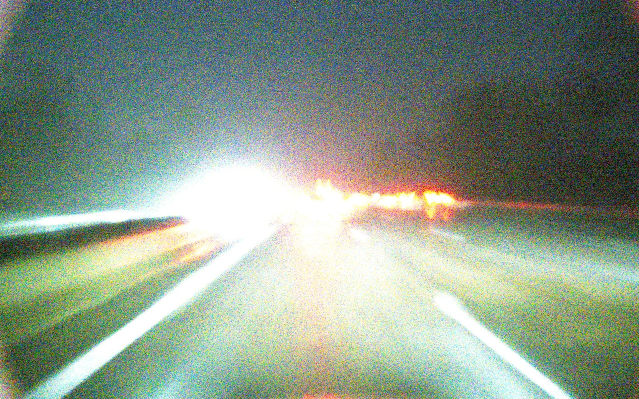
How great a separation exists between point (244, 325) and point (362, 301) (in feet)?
7.05

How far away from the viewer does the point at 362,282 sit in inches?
387

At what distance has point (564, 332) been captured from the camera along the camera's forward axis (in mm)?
6144

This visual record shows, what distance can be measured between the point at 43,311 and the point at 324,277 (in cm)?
513

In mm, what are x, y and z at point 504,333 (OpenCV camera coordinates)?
(2085, 1439, 6085)

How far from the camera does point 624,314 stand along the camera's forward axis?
7.18 m

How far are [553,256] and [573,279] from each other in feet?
13.4

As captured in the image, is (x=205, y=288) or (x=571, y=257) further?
(x=571, y=257)

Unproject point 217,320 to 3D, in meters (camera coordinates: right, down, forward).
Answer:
(-1.27, 1.43, 6.73)

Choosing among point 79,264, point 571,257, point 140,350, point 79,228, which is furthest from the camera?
point 571,257

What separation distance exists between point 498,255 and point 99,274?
32.5ft

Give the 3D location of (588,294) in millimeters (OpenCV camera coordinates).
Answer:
(4264, 1436, 8540)

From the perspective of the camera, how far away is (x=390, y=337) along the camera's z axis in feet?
19.4

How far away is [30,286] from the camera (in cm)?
634

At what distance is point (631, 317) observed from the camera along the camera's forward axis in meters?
7.09

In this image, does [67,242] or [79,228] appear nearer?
[67,242]

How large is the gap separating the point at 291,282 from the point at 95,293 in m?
3.28

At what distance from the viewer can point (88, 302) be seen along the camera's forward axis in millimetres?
7691

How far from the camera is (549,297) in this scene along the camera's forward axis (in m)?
8.37

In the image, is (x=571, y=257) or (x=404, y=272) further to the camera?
(x=571, y=257)

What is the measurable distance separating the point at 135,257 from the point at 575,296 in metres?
7.66

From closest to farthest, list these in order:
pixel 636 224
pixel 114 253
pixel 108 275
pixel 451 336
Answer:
pixel 451 336 < pixel 108 275 < pixel 114 253 < pixel 636 224

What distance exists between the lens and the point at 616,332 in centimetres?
624
